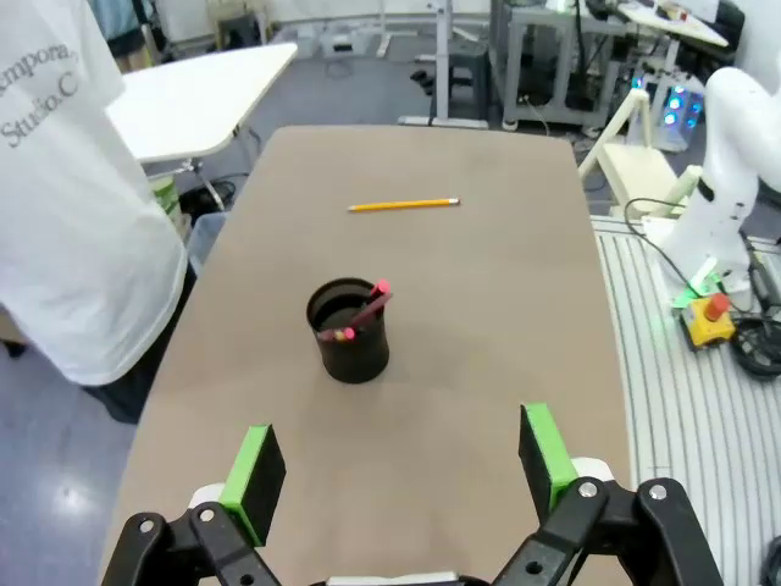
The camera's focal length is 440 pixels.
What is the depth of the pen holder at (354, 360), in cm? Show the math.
Physical span ≈ 12.2 cm
Edge pixels: (334, 281), (369, 380)
Apparent span = √((369 − 334)² + (380 − 281)²) = 105 px
Depth = focal length × physical span / apparent span = 440 × 12.2 / 105 = 51.1 cm
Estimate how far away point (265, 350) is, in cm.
55.4
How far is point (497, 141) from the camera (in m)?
0.80
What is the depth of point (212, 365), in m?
0.54
